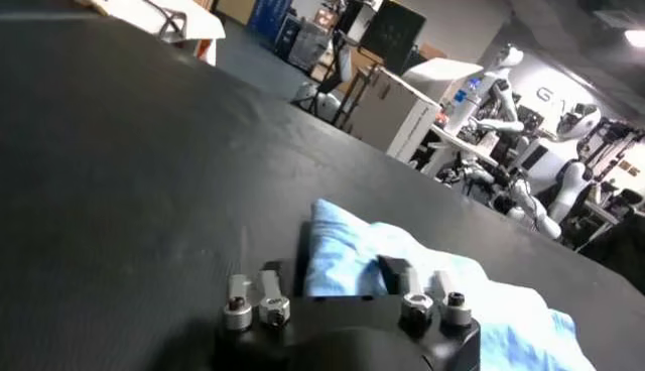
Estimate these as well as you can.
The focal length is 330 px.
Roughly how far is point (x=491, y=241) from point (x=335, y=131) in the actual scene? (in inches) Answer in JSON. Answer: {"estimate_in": 12.1}
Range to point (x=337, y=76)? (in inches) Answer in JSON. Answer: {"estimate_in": 139.7}
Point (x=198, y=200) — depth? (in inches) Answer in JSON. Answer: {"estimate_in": 9.7}
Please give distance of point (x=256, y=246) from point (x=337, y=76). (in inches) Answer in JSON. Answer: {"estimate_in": 139.3}
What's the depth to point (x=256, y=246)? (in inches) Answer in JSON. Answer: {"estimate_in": 9.3}
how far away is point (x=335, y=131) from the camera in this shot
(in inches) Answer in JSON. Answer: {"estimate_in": 22.8}
